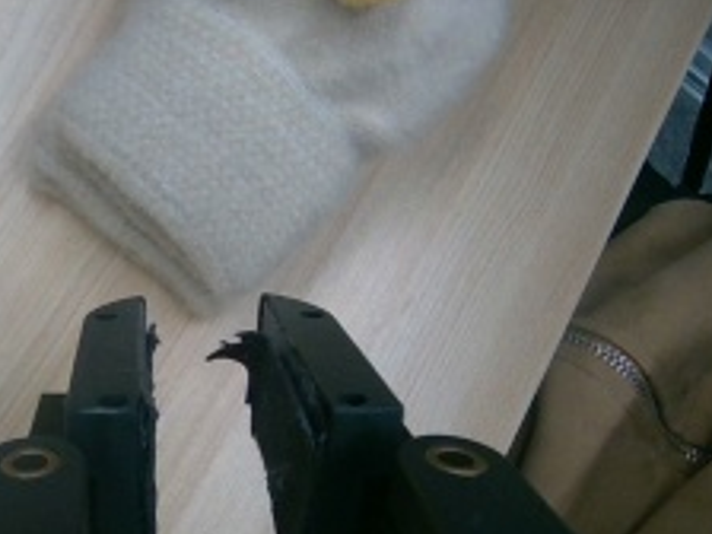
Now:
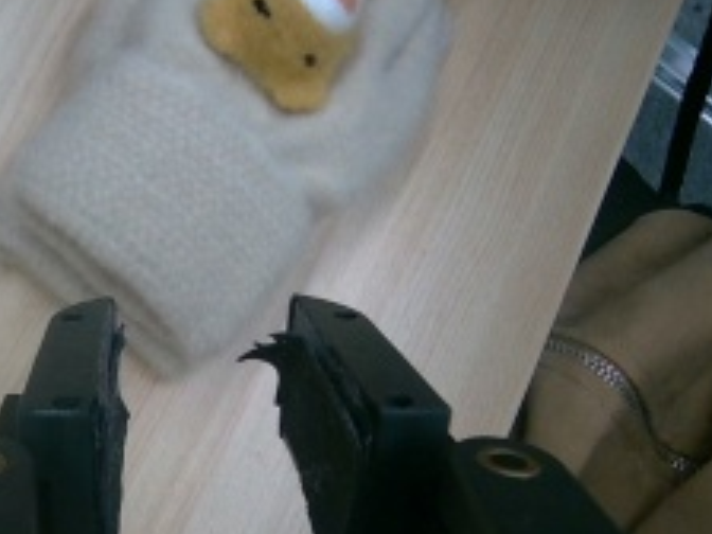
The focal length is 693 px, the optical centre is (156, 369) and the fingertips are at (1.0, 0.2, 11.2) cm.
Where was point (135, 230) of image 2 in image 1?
[160, 168]
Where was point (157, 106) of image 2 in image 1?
[193, 42]
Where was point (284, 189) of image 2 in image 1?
[324, 128]
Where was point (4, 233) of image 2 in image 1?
[51, 164]
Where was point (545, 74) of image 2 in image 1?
[586, 47]
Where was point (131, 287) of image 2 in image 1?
[157, 223]
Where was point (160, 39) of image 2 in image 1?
out of view
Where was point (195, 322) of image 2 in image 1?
[219, 262]
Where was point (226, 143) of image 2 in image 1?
[261, 79]
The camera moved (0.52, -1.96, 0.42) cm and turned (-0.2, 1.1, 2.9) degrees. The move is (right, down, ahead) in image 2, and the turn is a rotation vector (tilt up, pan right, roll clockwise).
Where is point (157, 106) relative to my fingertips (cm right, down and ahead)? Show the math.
Same point in image 1: (193, 42)
Lens distortion: small
Corrected for the turn = (193, 42) rotated by (0.2, -1.1, -2.9) degrees = (163, 38)
Shift in y = 38 - 106 = -68 px
Pixels from centre = 38 - 369 = -331 px
Depth = (focal length * move down - pixels from centre * move ahead) / shift = (693 * (-1.96) - (-331) * 0.42) / (-68) = (-1358.28 - (-139.02)) / (-68) = -1219.26 / (-68) = 17.9 cm
Right of the camera = (x - centre x) * depth / focal length = (157 - 156) * 17.9 / 693 = 0.0 cm
Down from the camera = (y - centre y) * depth / focal length = (106 - 369) * 17.9 / 693 = -6.8 cm
From the fingertips = (right, down, depth) - fingertips = (0.0, -6.8, 17.9) - (1.0, 0.2, 11.2) = (-1.0, -7.0, 6.7) cm
Would closing now pinch that exact spot? no
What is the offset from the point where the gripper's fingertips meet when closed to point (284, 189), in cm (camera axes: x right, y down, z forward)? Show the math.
Same point in image 1: (324, 128)
Lens distortion: small
Corrected for the turn = (324, 128) rotated by (0.2, -1.1, -2.9) degrees = (298, 118)
Shift in y = 118 - 189 = -71 px
Pixels from centre = 118 - 369 = -251 px
Depth = (focal length * move down - pixels from centre * move ahead) / shift = (693 * (-1.96) - (-251) * 0.42) / (-71) = (-1358.28 - (-105.42)) / (-71) = -1252.86 / (-71) = 17.6 cm
Right of the camera = (x - centre x) * depth / focal length = (284 - 156) * 17.6 / 693 = 3.3 cm
Down from the camera = (y - centre y) * depth / focal length = (189 - 369) * 17.6 / 693 = -4.6 cm
From the fingertips = (right, down, depth) - fingertips = (3.3, -4.6, 17.6) - (1.0, 0.2, 11.2) = (2.3, -4.8, 6.4) cm
Would closing now pinch that exact spot? no
